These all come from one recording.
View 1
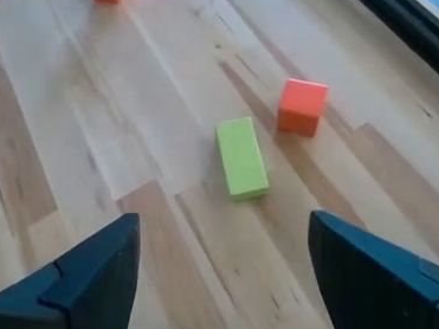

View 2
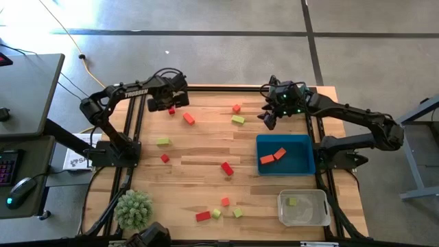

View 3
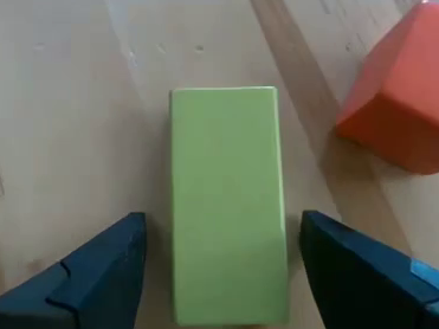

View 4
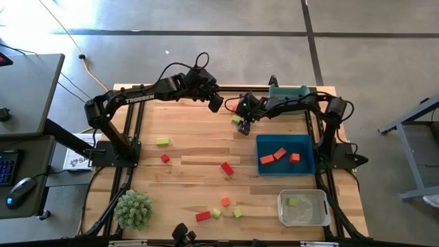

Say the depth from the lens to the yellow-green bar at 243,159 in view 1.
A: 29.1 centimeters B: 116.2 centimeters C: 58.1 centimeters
A

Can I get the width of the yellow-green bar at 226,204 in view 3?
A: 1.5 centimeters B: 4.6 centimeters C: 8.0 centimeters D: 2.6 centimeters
D

